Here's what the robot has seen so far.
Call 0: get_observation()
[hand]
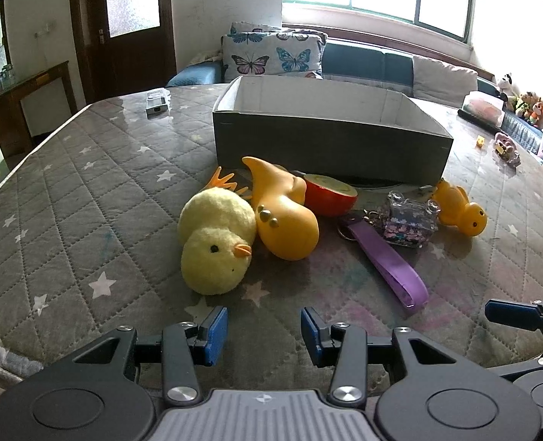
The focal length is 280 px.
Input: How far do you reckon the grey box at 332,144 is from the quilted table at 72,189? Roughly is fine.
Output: 31 cm
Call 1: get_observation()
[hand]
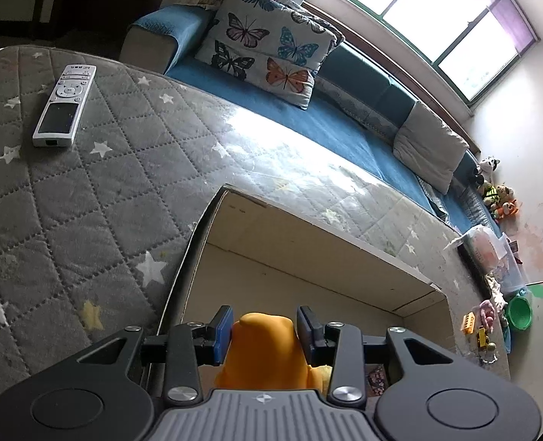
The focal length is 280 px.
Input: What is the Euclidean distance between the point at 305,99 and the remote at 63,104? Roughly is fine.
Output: 122 cm
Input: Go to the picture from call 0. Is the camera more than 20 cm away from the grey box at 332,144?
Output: yes
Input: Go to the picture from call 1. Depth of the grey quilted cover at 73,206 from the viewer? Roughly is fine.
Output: 19 cm
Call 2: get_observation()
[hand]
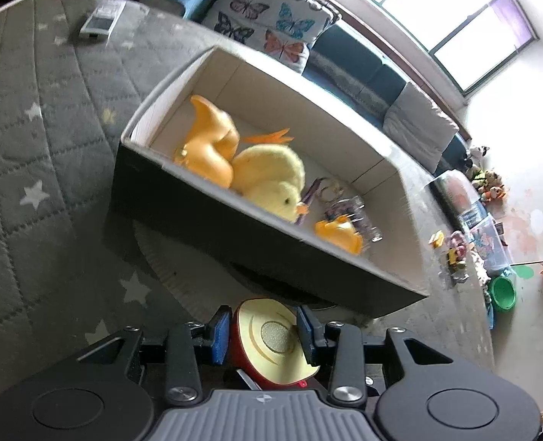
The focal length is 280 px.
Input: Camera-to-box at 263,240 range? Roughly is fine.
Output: 17 cm
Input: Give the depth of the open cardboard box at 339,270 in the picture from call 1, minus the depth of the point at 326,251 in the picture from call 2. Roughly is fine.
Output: 7 cm
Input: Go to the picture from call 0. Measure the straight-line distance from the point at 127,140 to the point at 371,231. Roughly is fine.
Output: 37 cm
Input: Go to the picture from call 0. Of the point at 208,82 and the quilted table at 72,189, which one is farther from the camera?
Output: the point at 208,82
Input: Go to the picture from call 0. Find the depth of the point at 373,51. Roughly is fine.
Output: 162 cm
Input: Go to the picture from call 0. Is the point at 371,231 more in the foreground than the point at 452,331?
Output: no
